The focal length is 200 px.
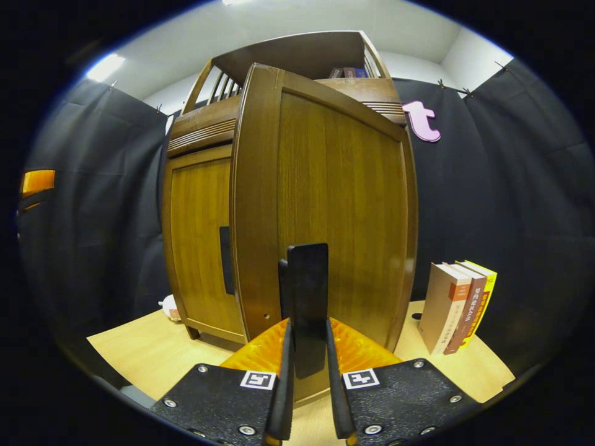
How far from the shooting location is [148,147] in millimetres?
909

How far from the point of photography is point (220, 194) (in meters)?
0.378

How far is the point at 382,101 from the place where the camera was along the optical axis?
0.284 metres

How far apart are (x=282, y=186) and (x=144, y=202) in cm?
116.9

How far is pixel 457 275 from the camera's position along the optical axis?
342 millimetres

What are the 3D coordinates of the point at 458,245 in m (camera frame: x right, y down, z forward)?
(0.742, 0.115, 0.690)

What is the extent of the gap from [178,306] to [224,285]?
0.229 meters

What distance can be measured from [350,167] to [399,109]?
22.6 cm

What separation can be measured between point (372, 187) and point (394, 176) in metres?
0.070

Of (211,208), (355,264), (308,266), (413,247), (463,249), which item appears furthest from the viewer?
(463,249)

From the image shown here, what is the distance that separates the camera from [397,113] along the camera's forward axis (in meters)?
0.277

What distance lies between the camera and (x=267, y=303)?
0.484 feet

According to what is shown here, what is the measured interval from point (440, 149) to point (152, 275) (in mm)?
1738

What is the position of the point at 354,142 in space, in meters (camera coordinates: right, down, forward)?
(0.066, -0.108, 0.208)

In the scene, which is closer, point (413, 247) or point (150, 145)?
point (413, 247)

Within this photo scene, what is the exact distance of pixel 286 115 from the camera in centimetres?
15.9

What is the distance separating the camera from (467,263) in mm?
405

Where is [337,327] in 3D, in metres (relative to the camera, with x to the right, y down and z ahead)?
(0.027, 0.081, 0.116)

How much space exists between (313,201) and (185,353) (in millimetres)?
613

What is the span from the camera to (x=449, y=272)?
37.2 cm

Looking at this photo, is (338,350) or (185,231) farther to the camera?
(185,231)

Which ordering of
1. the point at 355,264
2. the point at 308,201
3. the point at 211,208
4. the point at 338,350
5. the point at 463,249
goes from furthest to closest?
the point at 463,249 > the point at 211,208 > the point at 355,264 > the point at 308,201 > the point at 338,350

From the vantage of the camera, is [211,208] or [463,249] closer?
[211,208]
